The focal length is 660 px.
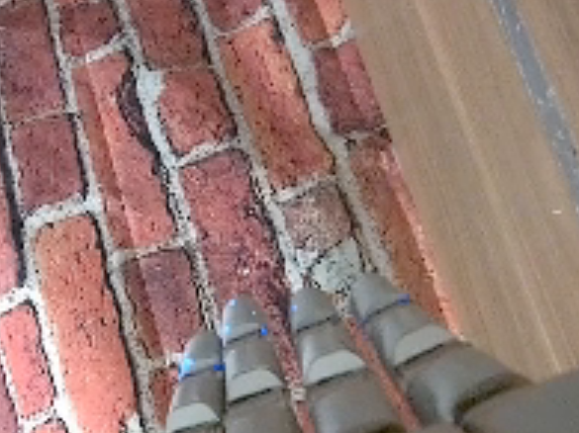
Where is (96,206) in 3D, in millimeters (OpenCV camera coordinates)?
(-166, -8, 550)

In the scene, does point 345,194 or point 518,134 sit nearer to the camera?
point 518,134

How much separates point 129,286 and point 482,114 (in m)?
0.28

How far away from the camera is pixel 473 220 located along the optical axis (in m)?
0.44

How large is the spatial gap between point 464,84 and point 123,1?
1.320ft

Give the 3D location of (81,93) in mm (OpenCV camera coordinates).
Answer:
(-193, -103, 601)

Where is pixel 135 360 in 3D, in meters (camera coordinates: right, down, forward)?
(-0.122, 0.104, 0.498)

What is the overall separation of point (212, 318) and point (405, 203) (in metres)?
0.18

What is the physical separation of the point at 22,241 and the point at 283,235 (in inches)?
8.64

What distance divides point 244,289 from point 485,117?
224mm

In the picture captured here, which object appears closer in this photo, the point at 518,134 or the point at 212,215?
the point at 518,134

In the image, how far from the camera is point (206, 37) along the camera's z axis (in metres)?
0.65

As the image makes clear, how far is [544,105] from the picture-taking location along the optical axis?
0.32 m

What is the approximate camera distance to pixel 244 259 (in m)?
0.54

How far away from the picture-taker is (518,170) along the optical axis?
357mm

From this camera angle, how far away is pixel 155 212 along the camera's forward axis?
0.55 metres

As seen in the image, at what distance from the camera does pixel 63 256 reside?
0.53m

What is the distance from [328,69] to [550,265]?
0.33m

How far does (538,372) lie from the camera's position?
1.321 ft

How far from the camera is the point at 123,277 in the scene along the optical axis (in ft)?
1.73
